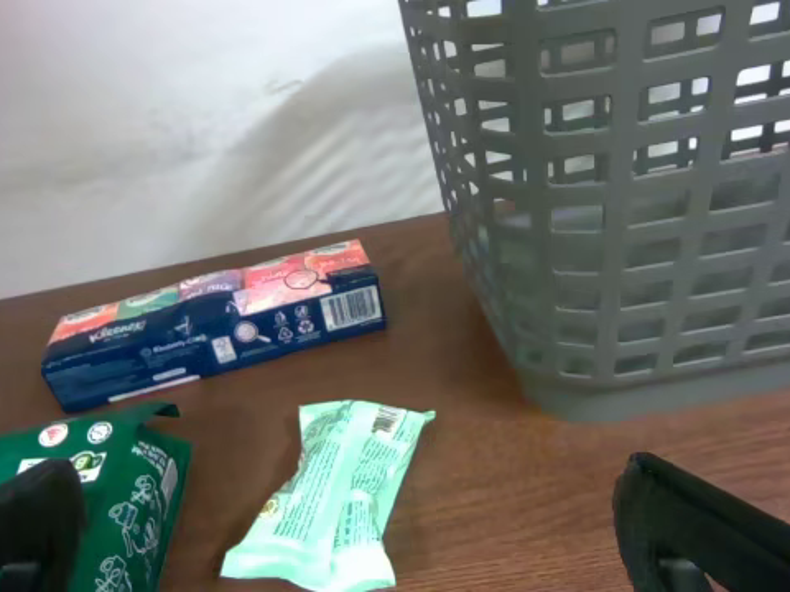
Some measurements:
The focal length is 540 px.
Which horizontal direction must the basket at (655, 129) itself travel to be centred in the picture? left
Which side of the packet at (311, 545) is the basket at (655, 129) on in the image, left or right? right
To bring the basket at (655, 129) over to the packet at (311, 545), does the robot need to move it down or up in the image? down
